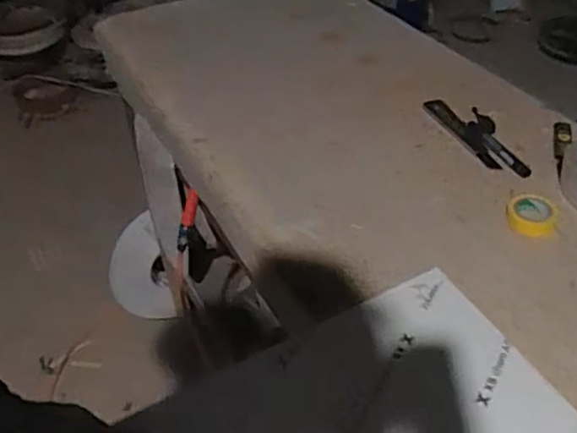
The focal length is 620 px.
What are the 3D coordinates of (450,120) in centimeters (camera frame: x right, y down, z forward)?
(24.0, -14.2, 90.0)

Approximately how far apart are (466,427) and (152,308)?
1.351 metres

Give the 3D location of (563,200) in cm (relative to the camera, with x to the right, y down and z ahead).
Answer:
(33.9, -1.9, 74.3)

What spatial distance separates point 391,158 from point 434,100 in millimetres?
144

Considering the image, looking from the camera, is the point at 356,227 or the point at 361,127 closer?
the point at 356,227

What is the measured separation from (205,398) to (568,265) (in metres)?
0.418

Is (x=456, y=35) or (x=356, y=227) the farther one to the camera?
(x=456, y=35)

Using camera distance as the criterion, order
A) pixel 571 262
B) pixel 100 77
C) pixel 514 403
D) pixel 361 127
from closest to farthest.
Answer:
pixel 514 403
pixel 571 262
pixel 361 127
pixel 100 77

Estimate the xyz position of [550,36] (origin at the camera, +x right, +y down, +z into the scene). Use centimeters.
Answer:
(109.5, -75.1, 252.9)

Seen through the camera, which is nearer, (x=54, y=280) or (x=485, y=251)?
(x=485, y=251)

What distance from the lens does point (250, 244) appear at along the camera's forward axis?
2.529 feet

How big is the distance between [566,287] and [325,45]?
644mm

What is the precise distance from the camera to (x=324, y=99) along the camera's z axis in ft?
3.444

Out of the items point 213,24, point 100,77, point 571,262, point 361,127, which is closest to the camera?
point 571,262

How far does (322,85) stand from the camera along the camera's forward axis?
1.079 m

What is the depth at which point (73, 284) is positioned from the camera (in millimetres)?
1910

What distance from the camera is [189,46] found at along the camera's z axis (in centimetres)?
111.8

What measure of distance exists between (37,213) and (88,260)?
42.9 cm

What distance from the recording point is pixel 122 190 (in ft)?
6.838

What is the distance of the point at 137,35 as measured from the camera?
1.163 m

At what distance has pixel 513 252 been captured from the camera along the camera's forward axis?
0.680 m

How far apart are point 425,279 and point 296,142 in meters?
0.324

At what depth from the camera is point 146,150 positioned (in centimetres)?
125.6
